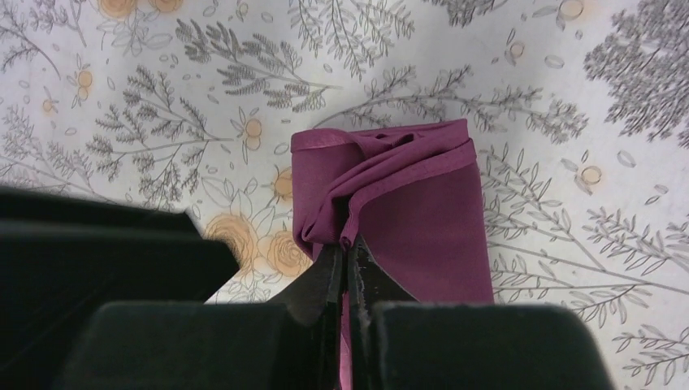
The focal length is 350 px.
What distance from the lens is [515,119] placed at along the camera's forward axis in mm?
159

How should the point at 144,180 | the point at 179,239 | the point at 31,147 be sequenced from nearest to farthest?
the point at 179,239
the point at 144,180
the point at 31,147

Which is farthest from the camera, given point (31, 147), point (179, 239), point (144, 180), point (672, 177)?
point (31, 147)

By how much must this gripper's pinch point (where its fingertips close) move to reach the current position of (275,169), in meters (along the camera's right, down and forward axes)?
(-0.040, -0.035, 0.050)

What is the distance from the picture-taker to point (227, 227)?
8.34 inches

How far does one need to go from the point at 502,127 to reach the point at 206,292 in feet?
0.461

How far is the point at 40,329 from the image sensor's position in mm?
77

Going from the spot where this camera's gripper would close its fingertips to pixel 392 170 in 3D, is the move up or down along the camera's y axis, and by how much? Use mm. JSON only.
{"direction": "up", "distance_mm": 30}

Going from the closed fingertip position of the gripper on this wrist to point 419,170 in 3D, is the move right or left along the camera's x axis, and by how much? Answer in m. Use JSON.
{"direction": "right", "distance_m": 0.030}

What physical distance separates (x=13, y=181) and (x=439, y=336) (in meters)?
0.360

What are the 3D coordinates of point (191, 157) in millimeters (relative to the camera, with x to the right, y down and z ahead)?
(-97, -26, 216)

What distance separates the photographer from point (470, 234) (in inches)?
6.10

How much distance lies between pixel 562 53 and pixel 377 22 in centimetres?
8.6

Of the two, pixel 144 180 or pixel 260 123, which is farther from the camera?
pixel 144 180

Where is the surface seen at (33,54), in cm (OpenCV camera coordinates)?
(-22.8, -10.5, 25.3)

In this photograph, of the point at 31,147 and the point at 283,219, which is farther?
the point at 31,147

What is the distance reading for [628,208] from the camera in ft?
0.486

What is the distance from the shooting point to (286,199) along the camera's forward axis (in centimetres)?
19.8

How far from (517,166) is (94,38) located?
0.275 metres

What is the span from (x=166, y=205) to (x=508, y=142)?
8.00 inches

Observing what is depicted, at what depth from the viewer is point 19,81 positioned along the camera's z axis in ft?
0.851

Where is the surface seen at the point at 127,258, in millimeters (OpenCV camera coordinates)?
(-56, 15, 88)

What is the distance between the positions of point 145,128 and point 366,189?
17.0cm

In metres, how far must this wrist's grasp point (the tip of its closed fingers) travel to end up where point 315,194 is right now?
0.027

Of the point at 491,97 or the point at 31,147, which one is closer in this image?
the point at 491,97

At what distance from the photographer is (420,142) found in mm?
148

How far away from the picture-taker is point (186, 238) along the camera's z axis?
10.0 cm
